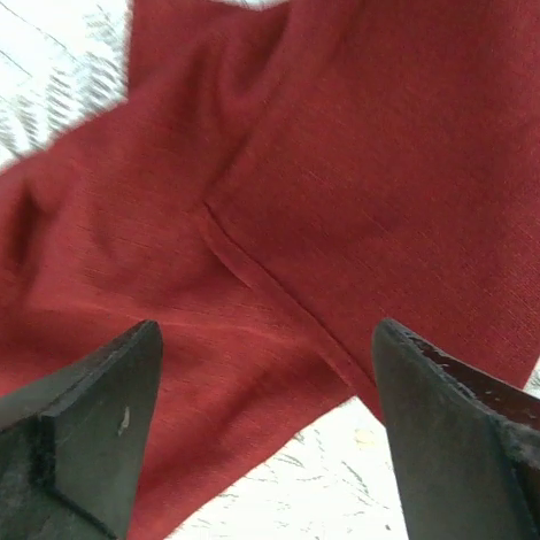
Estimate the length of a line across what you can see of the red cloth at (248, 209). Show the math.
True size ≈ 22.4 cm
Opposite edges: (78, 128), (539, 350)
Size in the image = √((539 - 78)² + (350 - 128)²) = 512 px
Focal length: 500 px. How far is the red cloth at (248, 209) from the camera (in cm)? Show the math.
Depth = focal length × true size / size in the image = 500 × 22.4 / 512 = 21.9 cm
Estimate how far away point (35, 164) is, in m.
0.233
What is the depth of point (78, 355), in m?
0.264
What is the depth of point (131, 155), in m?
0.220
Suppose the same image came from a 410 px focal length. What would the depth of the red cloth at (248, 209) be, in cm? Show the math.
Depth = focal length × true size / size in the image = 410 × 22.4 / 512 = 17.9 cm
